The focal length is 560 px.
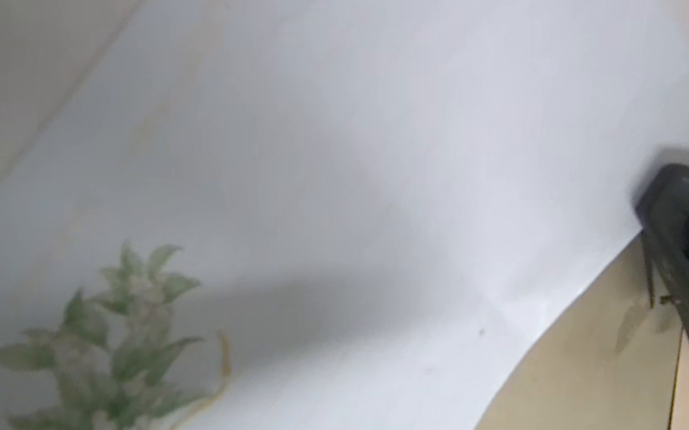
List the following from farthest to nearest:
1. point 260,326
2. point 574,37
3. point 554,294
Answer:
point 554,294 > point 574,37 > point 260,326

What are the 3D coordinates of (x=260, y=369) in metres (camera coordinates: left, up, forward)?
(0.014, -0.025, 0.097)

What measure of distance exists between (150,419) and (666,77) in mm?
128

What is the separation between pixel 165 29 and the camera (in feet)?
0.26

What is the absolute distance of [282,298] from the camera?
0.10 m

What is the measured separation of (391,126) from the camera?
0.10m

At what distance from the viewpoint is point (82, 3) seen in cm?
7.4

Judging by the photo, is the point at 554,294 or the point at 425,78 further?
the point at 554,294

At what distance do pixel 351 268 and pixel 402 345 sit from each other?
22 mm

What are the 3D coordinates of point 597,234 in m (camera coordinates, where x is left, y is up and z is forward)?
(-0.062, -0.004, 0.131)

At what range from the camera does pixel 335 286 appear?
0.10 meters

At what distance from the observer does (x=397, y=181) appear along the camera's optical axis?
10.5cm

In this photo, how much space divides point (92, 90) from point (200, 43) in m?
0.01

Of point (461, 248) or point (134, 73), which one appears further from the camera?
point (461, 248)

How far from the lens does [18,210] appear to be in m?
0.07

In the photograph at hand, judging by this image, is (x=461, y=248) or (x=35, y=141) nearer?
(x=35, y=141)

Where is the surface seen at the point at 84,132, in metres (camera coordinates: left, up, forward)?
(0.032, 0.010, 0.076)

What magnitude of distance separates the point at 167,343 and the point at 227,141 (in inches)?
1.17

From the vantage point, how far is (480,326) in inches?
5.09

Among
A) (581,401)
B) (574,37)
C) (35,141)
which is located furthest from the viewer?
(581,401)

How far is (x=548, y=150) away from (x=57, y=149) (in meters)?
0.09

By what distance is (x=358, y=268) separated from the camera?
4.14 inches

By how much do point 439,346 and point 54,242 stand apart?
7.7 centimetres
